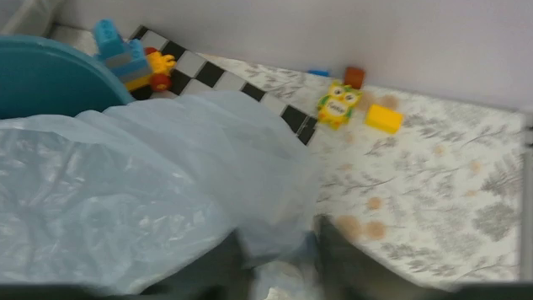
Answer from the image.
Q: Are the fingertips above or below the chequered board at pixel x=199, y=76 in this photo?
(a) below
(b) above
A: a
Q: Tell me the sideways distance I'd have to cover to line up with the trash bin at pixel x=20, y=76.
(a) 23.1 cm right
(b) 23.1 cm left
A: b
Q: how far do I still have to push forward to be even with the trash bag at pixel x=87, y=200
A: 1.7 cm
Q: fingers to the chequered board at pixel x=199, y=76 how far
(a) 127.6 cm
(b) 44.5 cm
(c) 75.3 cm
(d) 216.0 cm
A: b
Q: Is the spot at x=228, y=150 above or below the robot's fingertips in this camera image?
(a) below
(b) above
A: b
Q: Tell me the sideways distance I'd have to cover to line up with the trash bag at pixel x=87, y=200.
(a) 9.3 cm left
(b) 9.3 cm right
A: a
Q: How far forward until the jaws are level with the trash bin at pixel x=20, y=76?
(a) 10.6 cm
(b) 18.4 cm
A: b
